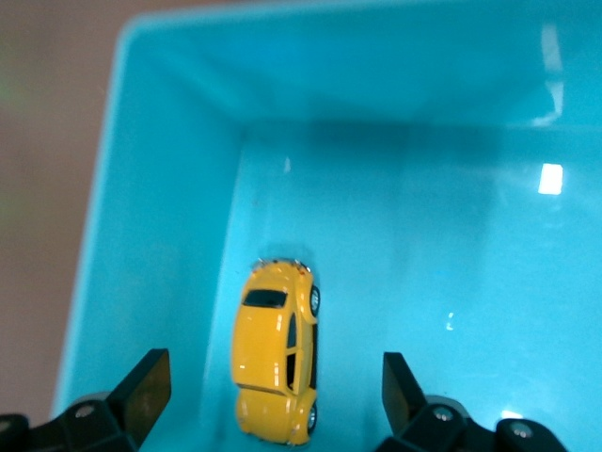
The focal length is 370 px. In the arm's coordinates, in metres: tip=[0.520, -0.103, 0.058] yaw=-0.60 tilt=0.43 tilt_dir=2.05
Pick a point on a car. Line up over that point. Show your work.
Car: at (277, 366)
Going straight down, the gripper lands at: (322, 333)
Offset right in the image: about -0.016 m
Offset up in the image: about -0.014 m
Image right, in the arm's axes = (cos(yaw), sin(yaw)) = (cos(-0.60), sin(-0.60)) = (0.825, -0.565)
Image up, in the arm's axes = (-sin(yaw), cos(yaw)) = (0.565, 0.825)
Move = offset right * image right + offset up * image up = -0.016 * (0.825, -0.565) + (-0.014) * (0.565, 0.825) = (-0.021, -0.003) m
New position = tip + move = (0.520, -0.103) + (-0.021, -0.003) = (0.499, -0.106) m
Length of the move = sqrt((-0.021)^2 + (-0.003)^2) = 0.021 m
Lined up already (within 0.02 m)? 0.021 >= 0.02, so no
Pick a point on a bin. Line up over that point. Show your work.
Bin: at (104, 226)
Going straight down, the gripper lands at: (322, 333)
Offset right in the image: about -0.076 m
Offset up in the image: about 0.061 m
Image right, in the arm's axes = (cos(yaw), sin(yaw)) = (cos(-0.60), sin(-0.60)) = (0.825, -0.565)
Image up, in the arm's axes = (-sin(yaw), cos(yaw)) = (0.565, 0.825)
Move = offset right * image right + offset up * image up = -0.076 * (0.825, -0.565) + 0.061 * (0.565, 0.825) = (-0.028, 0.093) m
New position = tip + move = (0.520, -0.103) + (-0.028, 0.093) = (0.492, -0.010) m
Length of the move = sqrt((-0.028)^2 + 0.093^2) = 0.097 m
Lined up already (within 0.02 m)? 0.097 >= 0.02, so no
